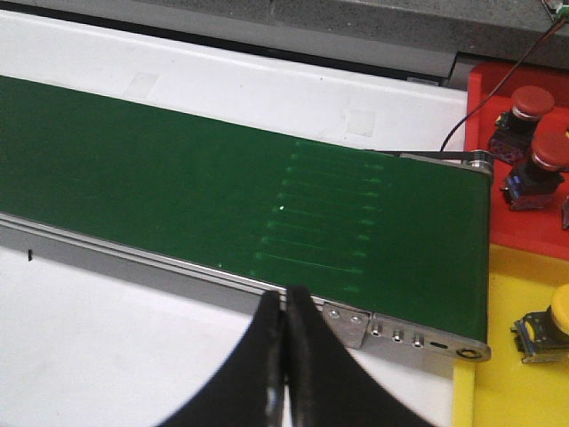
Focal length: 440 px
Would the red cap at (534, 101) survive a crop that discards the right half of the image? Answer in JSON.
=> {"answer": "no"}
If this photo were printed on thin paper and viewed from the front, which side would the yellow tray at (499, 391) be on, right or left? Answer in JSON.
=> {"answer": "right"}
